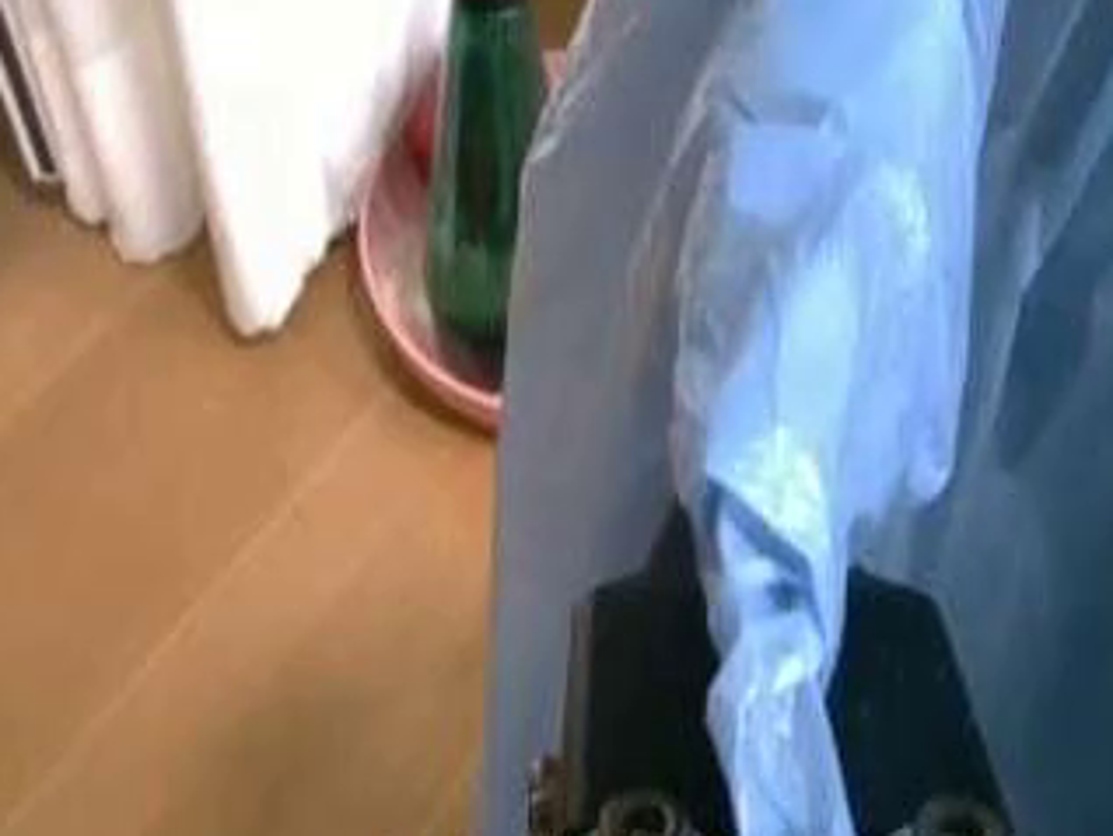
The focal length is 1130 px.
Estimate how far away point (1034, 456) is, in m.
0.216
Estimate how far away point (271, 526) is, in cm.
55.0
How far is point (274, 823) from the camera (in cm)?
48.6
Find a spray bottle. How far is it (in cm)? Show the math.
Pixel: (491, 85)
Endpoints: (450, 42), (537, 46)
Span in pixels = √((537 - 450)² + (46 - 42)²) = 87 px
True span ≈ 3.8 cm
Distance from the camera = focal length · true span / span in pixels = 1130 · 3.8 / 87 = 49.4 cm
